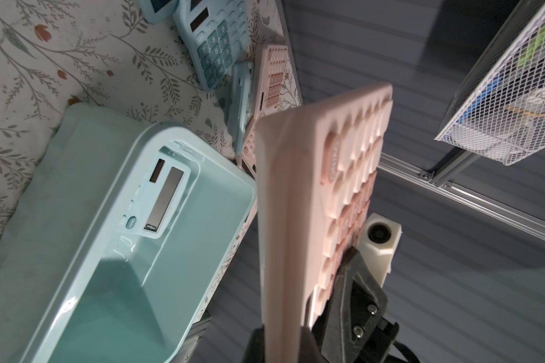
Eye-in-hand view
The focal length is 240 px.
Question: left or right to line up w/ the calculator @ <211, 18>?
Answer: left

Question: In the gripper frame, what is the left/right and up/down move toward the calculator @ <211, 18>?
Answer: 8.4 cm left, 15.2 cm up

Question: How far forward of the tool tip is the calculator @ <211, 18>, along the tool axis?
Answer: 30.7 cm

